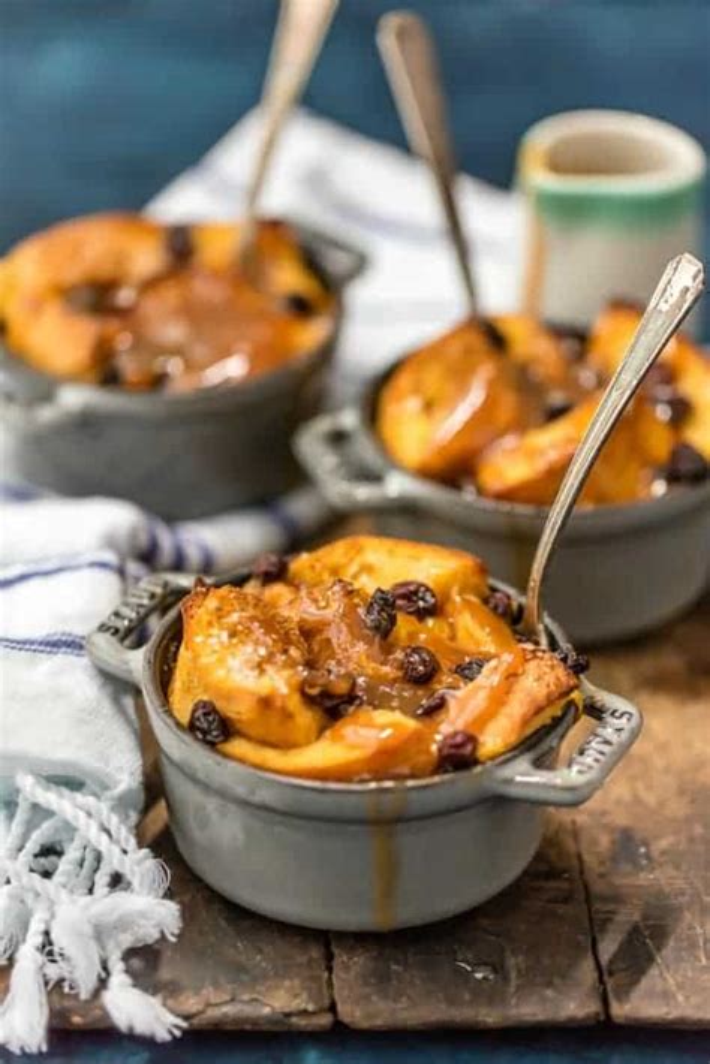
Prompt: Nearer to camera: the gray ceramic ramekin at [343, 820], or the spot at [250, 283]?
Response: The gray ceramic ramekin at [343, 820].

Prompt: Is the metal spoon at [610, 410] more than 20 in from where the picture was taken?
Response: Yes.

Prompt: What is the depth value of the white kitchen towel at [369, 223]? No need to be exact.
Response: Approx. 45 in.

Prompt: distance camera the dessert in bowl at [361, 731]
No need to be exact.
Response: Approx. 30 in.

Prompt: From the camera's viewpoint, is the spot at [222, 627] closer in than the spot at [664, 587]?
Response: Yes.

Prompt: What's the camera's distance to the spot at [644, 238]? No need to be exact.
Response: Approx. 40 in.

